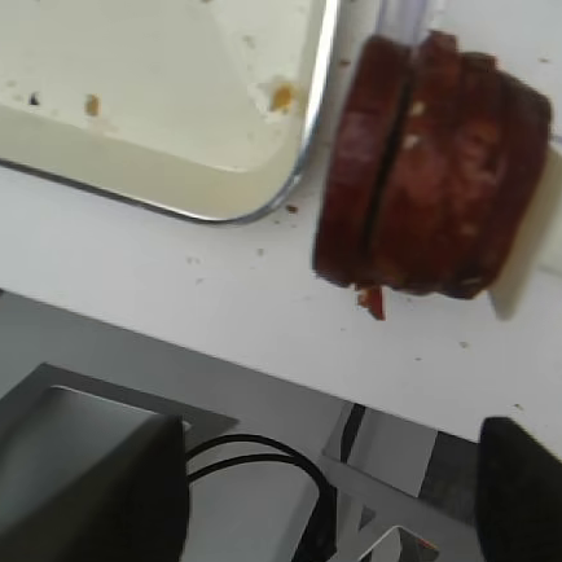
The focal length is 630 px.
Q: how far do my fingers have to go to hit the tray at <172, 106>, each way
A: left 49 mm, up 55 mm, forward 107 mm
